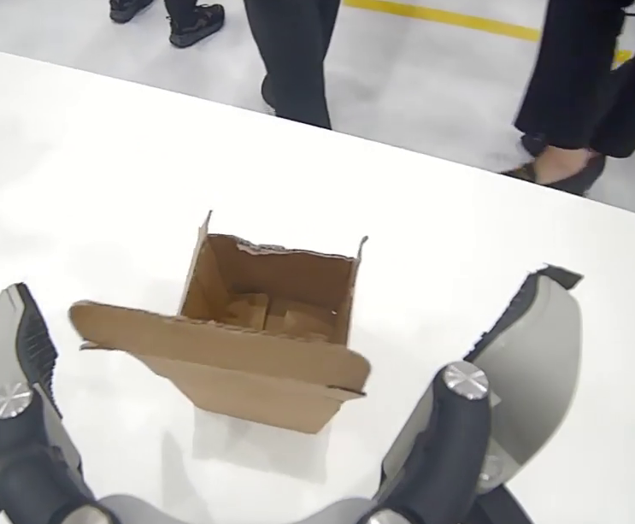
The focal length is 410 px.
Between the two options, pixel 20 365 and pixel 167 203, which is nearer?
pixel 20 365

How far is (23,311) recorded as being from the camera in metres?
0.094

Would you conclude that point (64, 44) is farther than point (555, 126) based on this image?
Yes

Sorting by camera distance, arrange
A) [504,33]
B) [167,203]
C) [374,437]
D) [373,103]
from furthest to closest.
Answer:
[504,33]
[373,103]
[167,203]
[374,437]

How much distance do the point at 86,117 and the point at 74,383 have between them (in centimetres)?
26.7

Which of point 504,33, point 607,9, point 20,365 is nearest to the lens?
point 20,365

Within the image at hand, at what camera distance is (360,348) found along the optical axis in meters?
0.284

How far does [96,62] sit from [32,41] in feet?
1.068

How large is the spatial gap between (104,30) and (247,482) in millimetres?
1765

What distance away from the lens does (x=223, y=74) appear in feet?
4.452

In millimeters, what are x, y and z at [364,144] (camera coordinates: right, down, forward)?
(43, -111, 382)

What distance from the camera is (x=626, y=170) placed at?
1267 millimetres

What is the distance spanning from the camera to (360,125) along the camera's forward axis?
1308 mm

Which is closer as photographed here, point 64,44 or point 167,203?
point 167,203

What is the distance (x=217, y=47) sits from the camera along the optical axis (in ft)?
4.691

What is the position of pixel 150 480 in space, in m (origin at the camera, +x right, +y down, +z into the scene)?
(-0.098, 0.130, 0.230)

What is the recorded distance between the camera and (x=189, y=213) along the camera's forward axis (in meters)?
0.329

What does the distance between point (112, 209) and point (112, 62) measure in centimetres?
134.5

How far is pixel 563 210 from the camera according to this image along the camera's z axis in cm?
35.5

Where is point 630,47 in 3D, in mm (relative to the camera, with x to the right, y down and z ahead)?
(1226, -839, 1638)

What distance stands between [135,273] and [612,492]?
34.1cm

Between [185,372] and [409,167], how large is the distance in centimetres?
28.2

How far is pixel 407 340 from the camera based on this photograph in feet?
0.948
